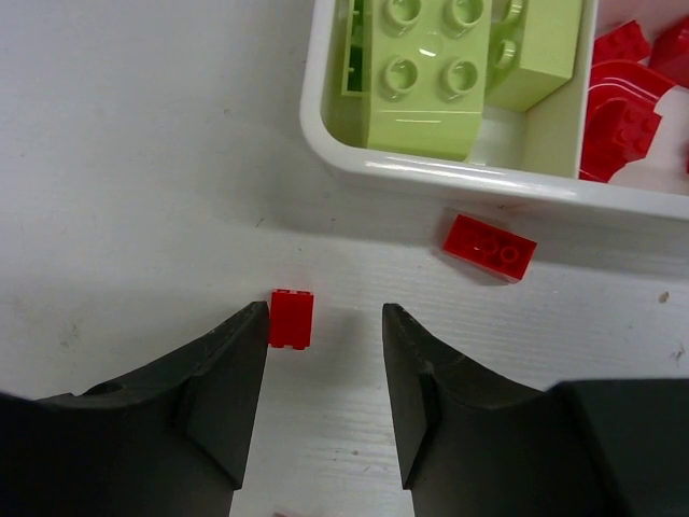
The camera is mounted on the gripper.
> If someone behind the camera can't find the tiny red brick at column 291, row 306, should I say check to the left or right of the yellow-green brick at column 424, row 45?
left
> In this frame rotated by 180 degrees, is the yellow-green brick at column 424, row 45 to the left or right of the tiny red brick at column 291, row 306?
left
